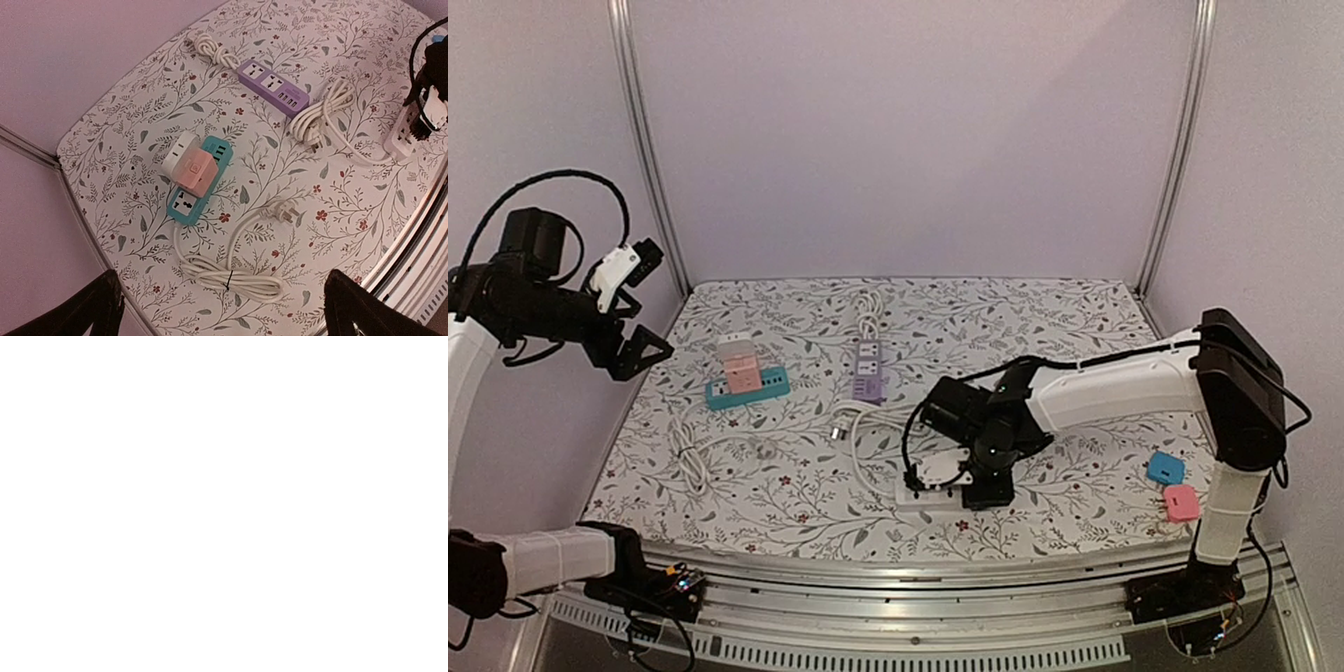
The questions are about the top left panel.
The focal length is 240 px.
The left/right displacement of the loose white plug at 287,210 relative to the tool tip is 4.0 in to the right.
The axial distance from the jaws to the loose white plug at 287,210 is 9.2 in.
